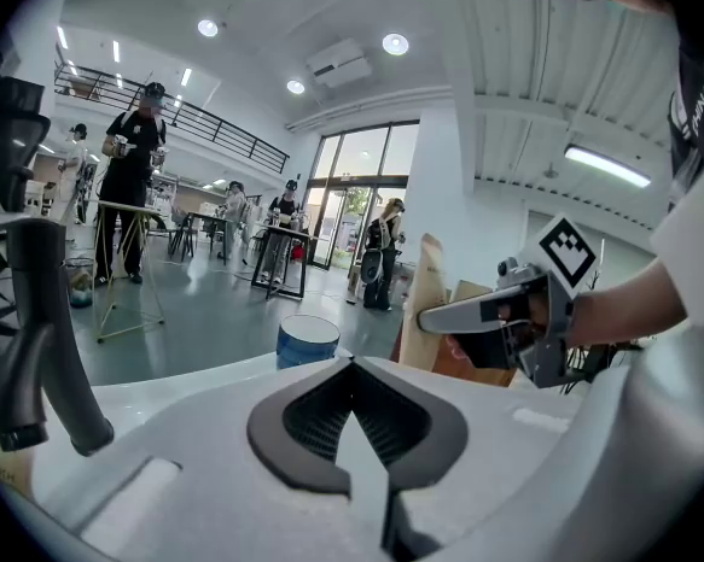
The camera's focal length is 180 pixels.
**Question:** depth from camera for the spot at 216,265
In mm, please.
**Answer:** 2359

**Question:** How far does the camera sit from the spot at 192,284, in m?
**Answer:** 1.51

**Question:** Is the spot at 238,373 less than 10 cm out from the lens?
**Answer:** No.

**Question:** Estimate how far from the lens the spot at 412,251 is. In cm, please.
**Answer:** 337

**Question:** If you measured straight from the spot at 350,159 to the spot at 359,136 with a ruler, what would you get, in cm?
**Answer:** 81

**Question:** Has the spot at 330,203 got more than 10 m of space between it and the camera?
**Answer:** No.

